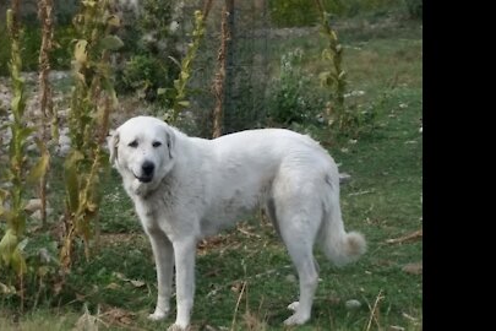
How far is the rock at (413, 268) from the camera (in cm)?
638.3
